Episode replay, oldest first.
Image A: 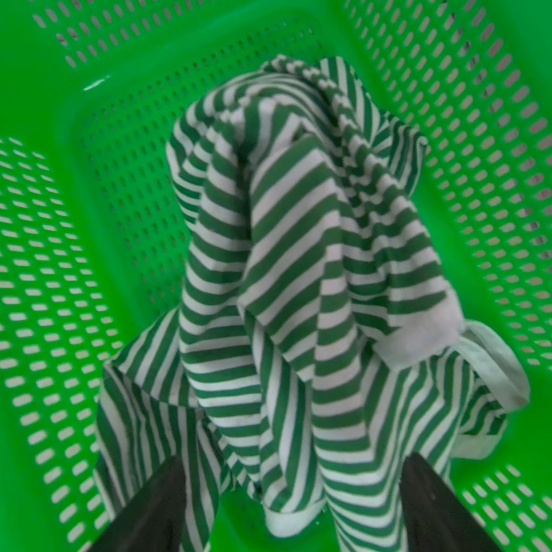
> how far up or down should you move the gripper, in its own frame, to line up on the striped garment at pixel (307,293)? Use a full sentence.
In the wrist camera image, the vertical offset of the striped garment at pixel (307,293) from the gripper's pointing line is 3.1 cm up.
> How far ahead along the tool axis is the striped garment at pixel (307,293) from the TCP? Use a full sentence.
Projected onto the approach axis, the distance from the fingertips to the striped garment at pixel (307,293) comes to 4.0 cm.
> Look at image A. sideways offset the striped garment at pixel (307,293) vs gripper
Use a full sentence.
Lining my fingers up with the striped garment at pixel (307,293) takes a sideways move of 0.7 cm to the right.
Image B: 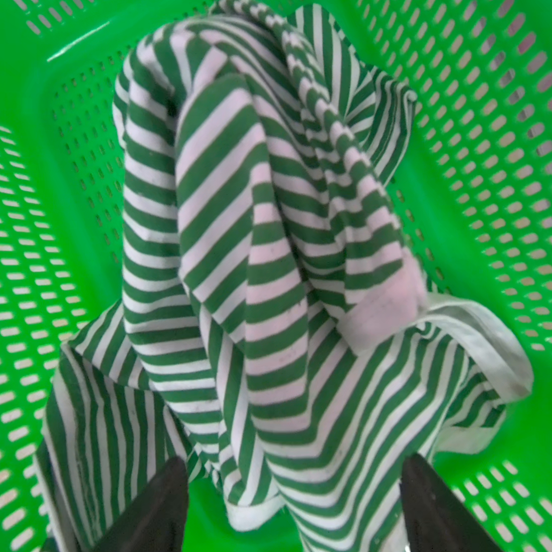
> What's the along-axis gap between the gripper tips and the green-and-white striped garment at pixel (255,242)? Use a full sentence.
Along where the gripper points, the separation between its tips and the green-and-white striped garment at pixel (255,242) is 2.2 cm.
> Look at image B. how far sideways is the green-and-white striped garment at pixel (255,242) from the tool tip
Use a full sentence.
The sideways correction needed to align the end effector with the green-and-white striped garment at pixel (255,242) is 0.8 cm to the left.
